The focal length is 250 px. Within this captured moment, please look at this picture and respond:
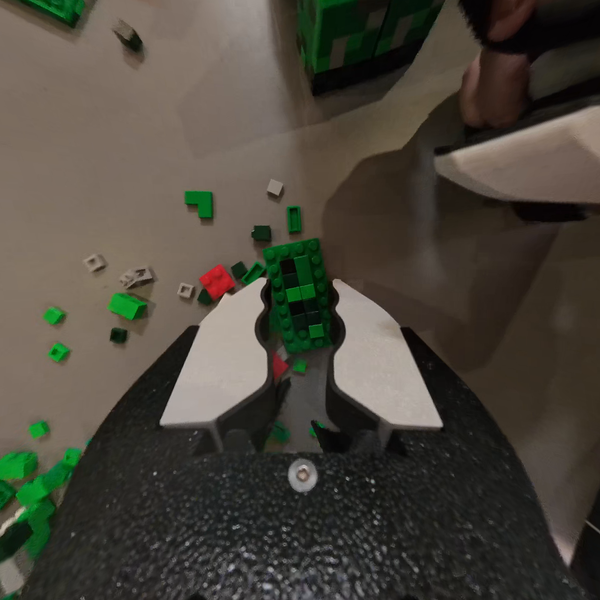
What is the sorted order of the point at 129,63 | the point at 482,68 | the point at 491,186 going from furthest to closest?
the point at 129,63, the point at 482,68, the point at 491,186

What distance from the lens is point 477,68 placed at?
122 millimetres

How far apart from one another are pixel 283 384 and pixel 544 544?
131 mm

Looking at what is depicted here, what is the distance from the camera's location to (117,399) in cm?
15.9

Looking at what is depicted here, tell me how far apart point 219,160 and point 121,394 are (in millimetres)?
159

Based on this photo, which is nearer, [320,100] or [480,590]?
[480,590]

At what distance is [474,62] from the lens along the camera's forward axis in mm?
124

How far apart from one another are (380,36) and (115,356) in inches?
9.23

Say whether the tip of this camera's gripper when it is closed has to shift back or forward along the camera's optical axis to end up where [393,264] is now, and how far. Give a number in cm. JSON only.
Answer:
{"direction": "forward", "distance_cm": 1.9}

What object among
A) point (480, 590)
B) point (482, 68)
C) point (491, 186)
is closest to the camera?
point (480, 590)

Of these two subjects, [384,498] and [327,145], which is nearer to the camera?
[384,498]

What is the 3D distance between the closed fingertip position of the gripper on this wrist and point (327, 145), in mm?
91

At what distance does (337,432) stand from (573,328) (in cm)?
17.3

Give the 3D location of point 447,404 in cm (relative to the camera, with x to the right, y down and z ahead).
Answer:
(3.9, 2.8, 6.7)

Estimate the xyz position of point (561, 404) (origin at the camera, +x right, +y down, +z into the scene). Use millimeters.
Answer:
(178, 71, 171)

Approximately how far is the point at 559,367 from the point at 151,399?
239 mm

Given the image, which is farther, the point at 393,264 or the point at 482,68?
the point at 393,264

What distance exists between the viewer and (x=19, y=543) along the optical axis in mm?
133

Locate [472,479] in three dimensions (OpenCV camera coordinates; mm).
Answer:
(36, 37, 52)

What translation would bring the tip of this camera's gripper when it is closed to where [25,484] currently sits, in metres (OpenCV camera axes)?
(-0.172, 0.125, 0.014)

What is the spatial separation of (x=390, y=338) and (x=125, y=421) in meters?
0.081

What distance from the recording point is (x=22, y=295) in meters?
0.154

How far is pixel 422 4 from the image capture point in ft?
0.395

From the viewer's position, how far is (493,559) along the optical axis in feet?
0.131

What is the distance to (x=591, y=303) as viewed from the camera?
0.169 metres

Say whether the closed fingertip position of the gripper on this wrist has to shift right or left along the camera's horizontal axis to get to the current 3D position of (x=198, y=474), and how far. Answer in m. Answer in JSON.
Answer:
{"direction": "left", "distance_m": 0.020}

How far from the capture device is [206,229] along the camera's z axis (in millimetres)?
158
